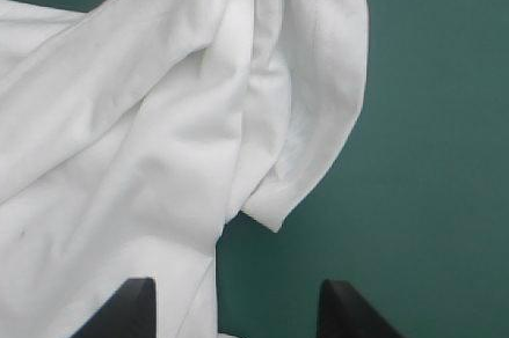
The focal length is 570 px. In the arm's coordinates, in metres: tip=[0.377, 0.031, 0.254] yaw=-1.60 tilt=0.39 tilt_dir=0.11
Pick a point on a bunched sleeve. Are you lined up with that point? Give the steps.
Bunched sleeve: at (306, 58)
Going straight down, the gripper lands at: (249, 239)
Error right in the picture ≈ 0.024 m
Error up in the picture ≈ 0.087 m
Picture right, in the arm's axes = (cos(yaw), sin(yaw)) = (cos(-1.60), sin(-1.60)) = (-0.029, -1.000)
Picture up, in the arm's axes = (-sin(yaw), cos(yaw)) = (1.000, -0.029)
Move = error right × picture right + error up × picture up = 0.024 × (-0.029, -1.000) + 0.087 × (1.000, -0.029) = (0.086, -0.027) m
Target = tip + move = (0.377, 0.031) + (0.086, -0.027) = (0.463, 0.004) m
Distance to move = √(0.086² + (-0.027)²) = 0.090 m
Lined up (within 0.02 m)? 0.090 ≥ 0.02, so no
